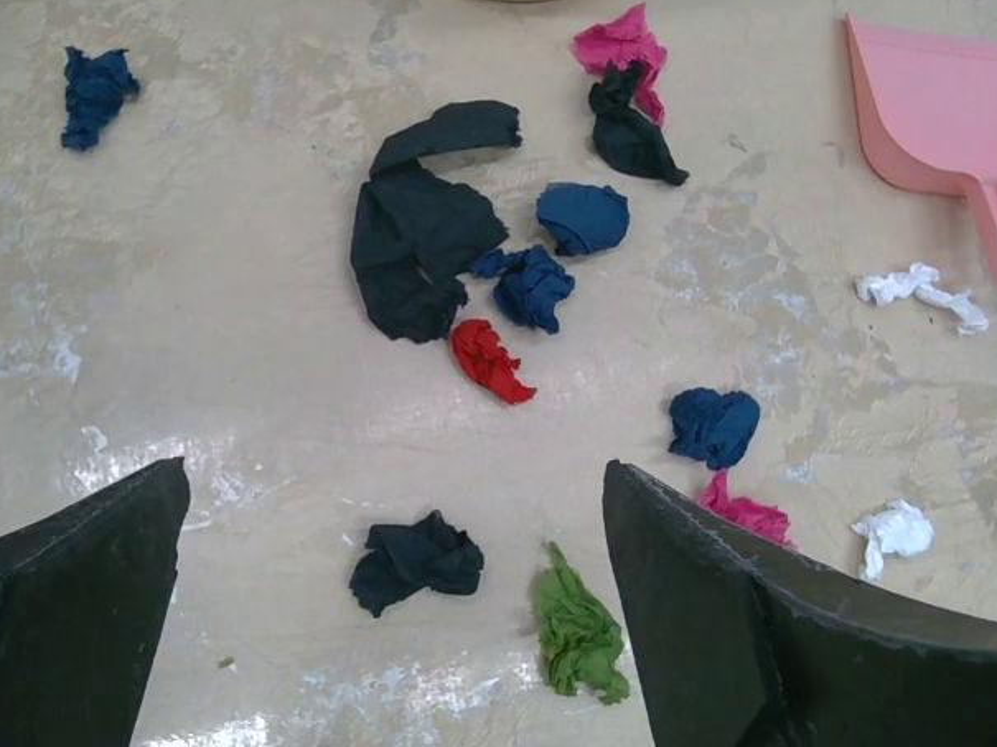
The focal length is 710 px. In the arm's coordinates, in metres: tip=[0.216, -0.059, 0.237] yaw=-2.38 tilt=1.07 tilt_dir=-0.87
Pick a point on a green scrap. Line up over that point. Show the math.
Green scrap: at (579, 630)
Where the gripper would land: (362, 499)
Gap right in the image ≈ 0.112 m
Gap up in the image ≈ -0.065 m
Image right, in the arm's axes = (cos(yaw), sin(yaw)) = (cos(-2.38), sin(-2.38)) = (-0.724, -0.690)
Image up, in the arm's axes = (-sin(yaw), cos(yaw)) = (0.690, -0.724)
Move = gap right × image right + gap up × image up = 0.112 × (-0.724, -0.690) + (-0.065) × (0.690, -0.724) = (-0.126, -0.030) m
New position = tip + move = (0.216, -0.059) + (-0.126, -0.030) = (0.090, -0.089) m
Length of the move = √((-0.126)² + (-0.030)²) = 0.130 m
Lined up before the move (within 0.02 m)? 0.130 ≥ 0.02, so no
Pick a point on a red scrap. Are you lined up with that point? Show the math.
Red scrap: at (482, 358)
Where the gripper would land: (362, 499)
Gap right in the image ≈ 0.061 m
Gap up in the image ≈ 0.074 m
Image right, in the arm's axes = (cos(yaw), sin(yaw)) = (cos(-2.38), sin(-2.38)) = (-0.724, -0.690)
Image up, in the arm's axes = (-sin(yaw), cos(yaw)) = (0.690, -0.724)
Move = gap right × image right + gap up × image up = 0.061 × (-0.724, -0.690) + 0.074 × (0.690, -0.724) = (0.007, -0.096) m
New position = tip + move = (0.216, -0.059) + (0.007, -0.096) = (0.223, -0.155) m
Length of the move = √(0.007² + (-0.096)²) = 0.096 m
Lined up (within 0.02 m)? 0.096 ≥ 0.02, so no
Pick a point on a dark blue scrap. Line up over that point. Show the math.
Dark blue scrap: at (716, 418)
Where the gripper would land: (362, 499)
Gap right in the image ≈ 0.191 m
Gap up in the image ≈ 0.046 m
Image right, in the arm's axes = (cos(yaw), sin(yaw)) = (cos(-2.38), sin(-2.38)) = (-0.724, -0.690)
Image up, in the arm's axes = (-sin(yaw), cos(yaw)) = (0.690, -0.724)
Move = gap right × image right + gap up × image up = 0.191 × (-0.724, -0.690) + 0.046 × (0.690, -0.724) = (-0.107, -0.165) m
New position = tip + move = (0.216, -0.059) + (-0.107, -0.165) = (0.109, -0.224) m
Length of the move = √((-0.107)² + (-0.165)²) = 0.197 m
Lined up before the move (within 0.02 m)? 0.197 ≥ 0.02, so no
